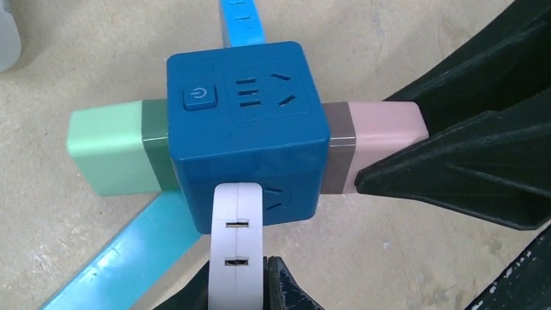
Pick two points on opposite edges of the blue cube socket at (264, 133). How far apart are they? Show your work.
Real span ≈ 5.7 cm
Edges: (169, 146), (327, 126)
Span in pixels = √((327 − 169)² + (146 − 126)²) = 159 px
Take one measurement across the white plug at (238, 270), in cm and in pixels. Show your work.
Real span ≈ 1.6 cm
Edges: (209, 270), (262, 270)
Span in pixels = 262 − 209 = 53 px
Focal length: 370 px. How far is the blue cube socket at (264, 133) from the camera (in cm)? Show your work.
Depth = focal length × real span / span in pixels = 370 × 5.7 / 159 = 13.3 cm
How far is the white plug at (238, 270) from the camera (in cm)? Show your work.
Depth = focal length × real span / span in pixels = 370 × 1.6 / 53 = 11.2 cm
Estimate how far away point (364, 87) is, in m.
0.26
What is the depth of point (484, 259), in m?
0.31
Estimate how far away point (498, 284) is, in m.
0.31
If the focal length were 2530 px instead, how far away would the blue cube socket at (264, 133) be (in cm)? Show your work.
Depth = focal length × real span / span in pixels = 2530 × 5.7 / 159 = 90.7 cm
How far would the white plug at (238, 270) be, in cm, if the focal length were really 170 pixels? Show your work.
Depth = focal length × real span / span in pixels = 170 × 1.6 / 53 = 5.1 cm
